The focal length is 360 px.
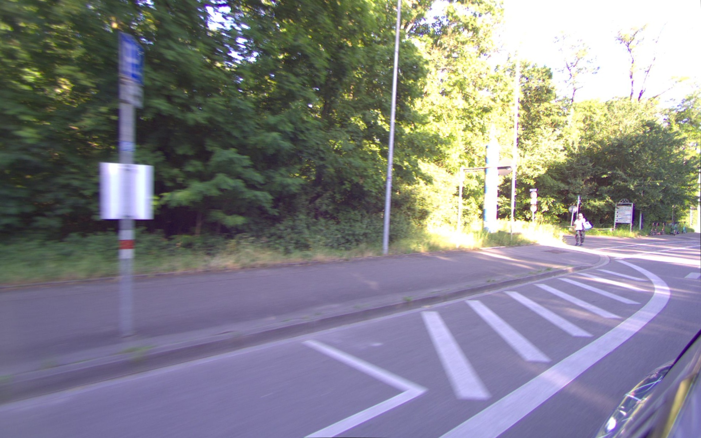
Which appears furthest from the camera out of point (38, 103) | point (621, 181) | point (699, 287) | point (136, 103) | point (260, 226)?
point (621, 181)

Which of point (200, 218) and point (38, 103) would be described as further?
point (200, 218)

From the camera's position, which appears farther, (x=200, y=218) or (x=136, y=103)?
(x=200, y=218)

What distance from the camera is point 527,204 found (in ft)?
112

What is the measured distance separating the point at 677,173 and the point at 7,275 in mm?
38061

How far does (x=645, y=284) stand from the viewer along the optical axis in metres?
8.28

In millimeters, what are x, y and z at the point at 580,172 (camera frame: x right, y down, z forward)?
(20423, -3590, 31553)

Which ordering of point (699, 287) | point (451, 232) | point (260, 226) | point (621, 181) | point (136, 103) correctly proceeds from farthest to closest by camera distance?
point (621, 181), point (451, 232), point (260, 226), point (699, 287), point (136, 103)

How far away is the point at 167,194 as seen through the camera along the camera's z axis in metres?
7.52

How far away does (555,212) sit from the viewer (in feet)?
105

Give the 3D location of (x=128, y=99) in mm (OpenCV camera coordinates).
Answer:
(-2330, -1186, 3880)

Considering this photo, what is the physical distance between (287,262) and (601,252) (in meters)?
13.9

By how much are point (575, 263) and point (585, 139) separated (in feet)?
96.7

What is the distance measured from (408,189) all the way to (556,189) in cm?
2103

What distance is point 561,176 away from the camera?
107ft

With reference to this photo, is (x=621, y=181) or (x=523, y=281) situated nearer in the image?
(x=523, y=281)

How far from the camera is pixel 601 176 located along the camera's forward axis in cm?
3567

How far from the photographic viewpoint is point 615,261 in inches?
493

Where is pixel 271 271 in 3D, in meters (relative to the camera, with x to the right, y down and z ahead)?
(-1.59, 1.16, 7.73)

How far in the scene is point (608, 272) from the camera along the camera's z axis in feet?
33.8

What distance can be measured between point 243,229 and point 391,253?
4.54 metres

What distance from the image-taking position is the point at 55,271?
20.1ft

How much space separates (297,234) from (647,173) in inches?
1264
